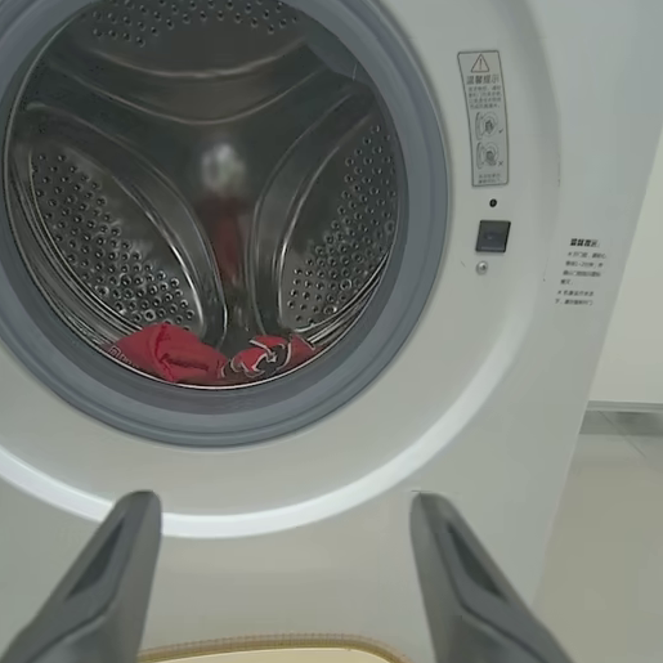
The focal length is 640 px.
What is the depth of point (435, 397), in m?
0.470
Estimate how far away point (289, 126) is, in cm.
64.3
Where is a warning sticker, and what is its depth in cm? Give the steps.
Location: (478, 63)
Edges: (479, 51), (494, 186)
Size in the image = sqrt((494 - 479)^2 + (186 - 51)^2) = 136 px
Real size: about 7.8 cm
Depth = focal length * real size / size in the image = 640 * 7.8 / 136 = 36.7 cm
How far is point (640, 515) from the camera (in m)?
0.928
